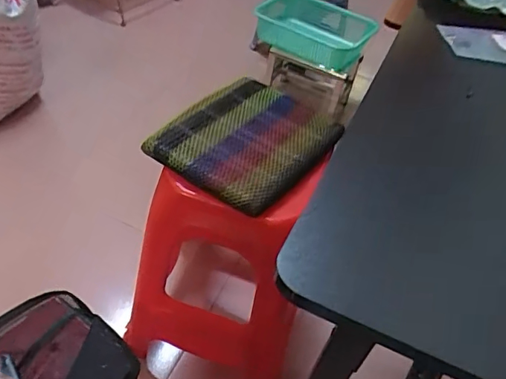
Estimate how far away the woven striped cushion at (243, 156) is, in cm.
88.4
